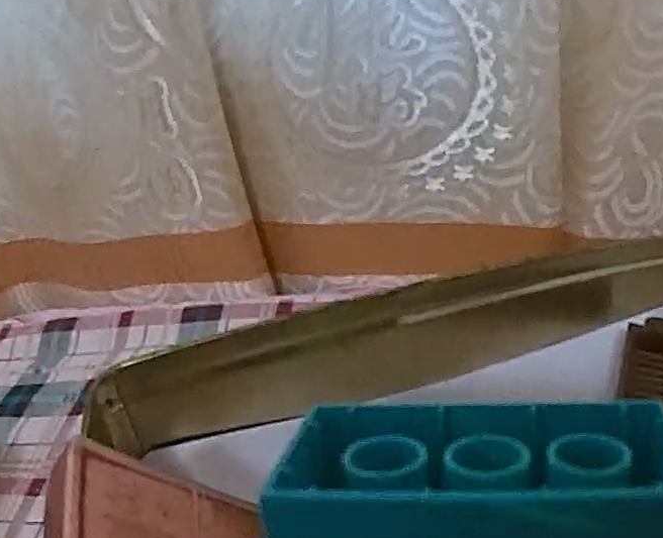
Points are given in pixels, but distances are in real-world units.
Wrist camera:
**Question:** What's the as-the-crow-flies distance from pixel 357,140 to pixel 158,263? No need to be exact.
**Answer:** Straight line: 12 centimetres.

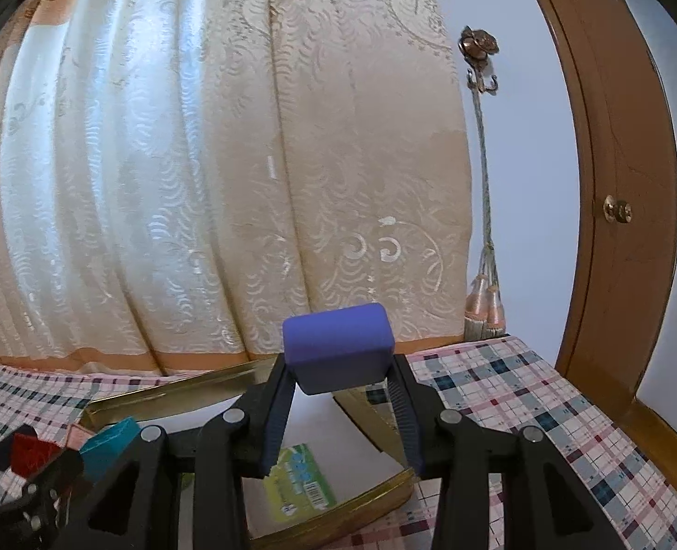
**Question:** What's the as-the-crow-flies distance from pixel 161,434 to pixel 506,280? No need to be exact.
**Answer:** Straight line: 49 centimetres.

